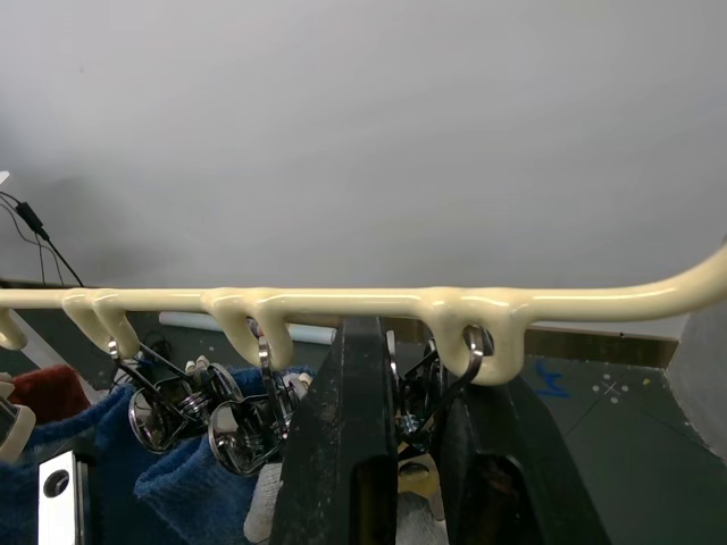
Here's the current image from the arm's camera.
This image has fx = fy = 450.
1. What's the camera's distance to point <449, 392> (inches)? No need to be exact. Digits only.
3
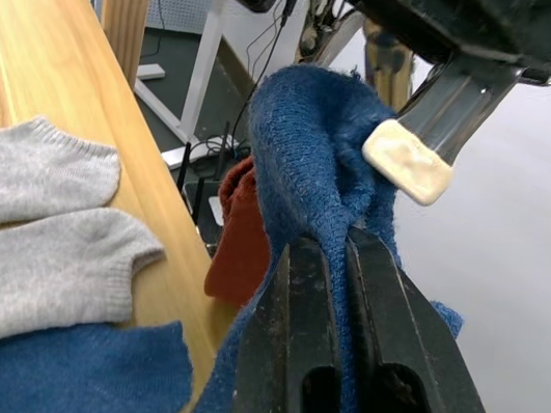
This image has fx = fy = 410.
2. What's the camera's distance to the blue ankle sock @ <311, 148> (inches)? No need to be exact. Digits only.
4
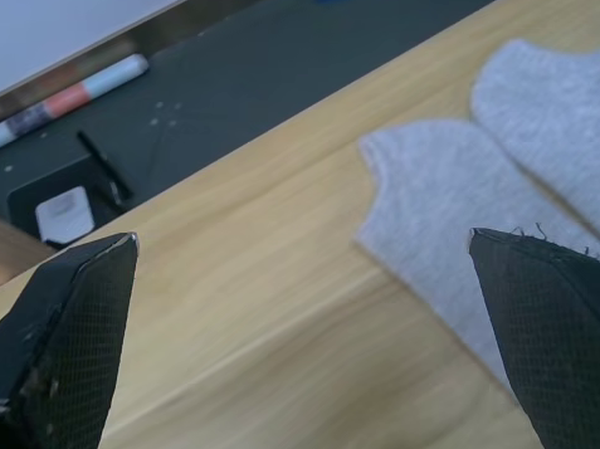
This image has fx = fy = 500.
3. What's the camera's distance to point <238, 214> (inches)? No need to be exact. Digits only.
10
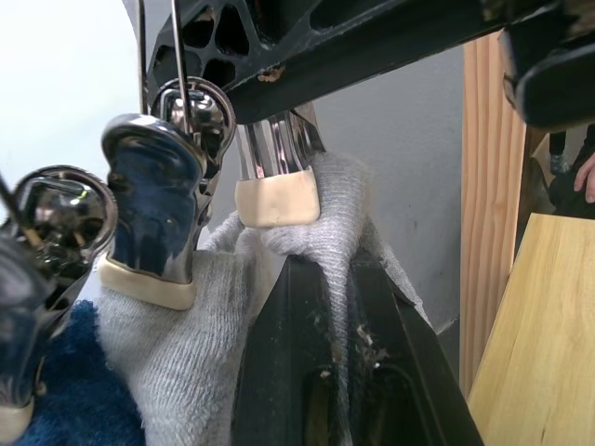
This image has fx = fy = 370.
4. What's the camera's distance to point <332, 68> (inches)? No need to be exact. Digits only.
3
